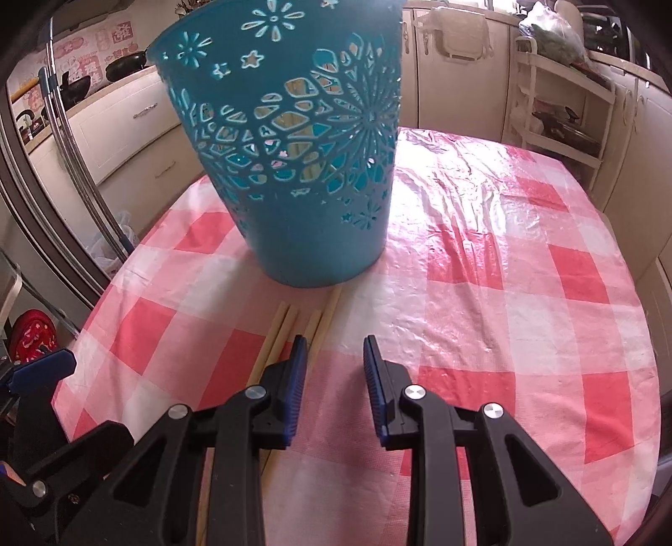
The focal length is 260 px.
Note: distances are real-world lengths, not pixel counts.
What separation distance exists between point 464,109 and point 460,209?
3.073 feet

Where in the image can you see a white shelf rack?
[558, 105]

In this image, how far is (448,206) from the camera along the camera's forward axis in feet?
0.65

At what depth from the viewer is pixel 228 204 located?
122 mm

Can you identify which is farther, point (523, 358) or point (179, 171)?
point (179, 171)

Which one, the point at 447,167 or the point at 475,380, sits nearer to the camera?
the point at 475,380

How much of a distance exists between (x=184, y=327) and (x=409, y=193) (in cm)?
21.1

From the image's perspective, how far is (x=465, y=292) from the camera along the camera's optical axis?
14.4 cm

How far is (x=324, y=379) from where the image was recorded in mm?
124

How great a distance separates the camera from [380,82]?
0.256 feet

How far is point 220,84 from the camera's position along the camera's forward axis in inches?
2.43

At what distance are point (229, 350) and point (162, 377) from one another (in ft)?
0.17

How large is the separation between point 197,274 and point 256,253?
67mm

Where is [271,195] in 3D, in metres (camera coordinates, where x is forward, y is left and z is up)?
(0.104, 0.028, 0.037)

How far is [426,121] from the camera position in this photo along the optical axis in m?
0.87

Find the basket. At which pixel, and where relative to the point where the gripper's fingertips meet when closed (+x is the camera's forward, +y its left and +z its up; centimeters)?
(293,168), offset (-3.6, 1.8, 8.1)

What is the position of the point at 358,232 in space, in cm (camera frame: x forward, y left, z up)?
(13.7, -1.2, 2.7)

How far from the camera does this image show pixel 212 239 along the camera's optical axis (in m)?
0.21

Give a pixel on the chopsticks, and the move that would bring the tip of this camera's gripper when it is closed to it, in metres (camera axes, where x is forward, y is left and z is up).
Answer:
(286, 331), offset (0.014, 0.029, 0.008)

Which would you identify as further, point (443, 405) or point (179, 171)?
point (179, 171)
